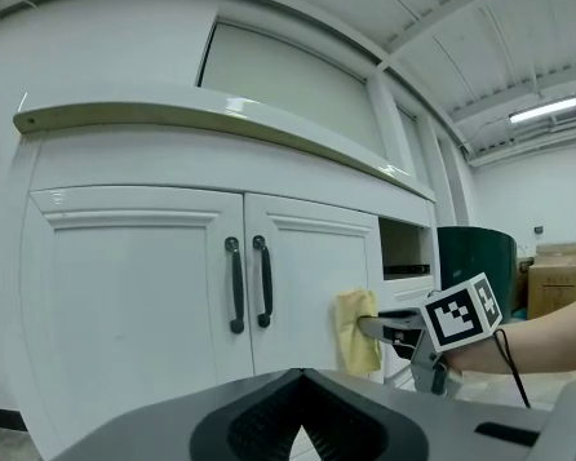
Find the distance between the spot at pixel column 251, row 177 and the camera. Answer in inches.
11.3 in

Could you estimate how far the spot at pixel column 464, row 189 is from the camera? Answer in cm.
261.7 cm

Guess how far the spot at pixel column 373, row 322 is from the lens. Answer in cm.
25.9 cm

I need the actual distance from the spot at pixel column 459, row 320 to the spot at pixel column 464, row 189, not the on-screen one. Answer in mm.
3789 mm

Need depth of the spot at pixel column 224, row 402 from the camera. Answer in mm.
57 mm

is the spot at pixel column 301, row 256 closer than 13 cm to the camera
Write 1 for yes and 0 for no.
0

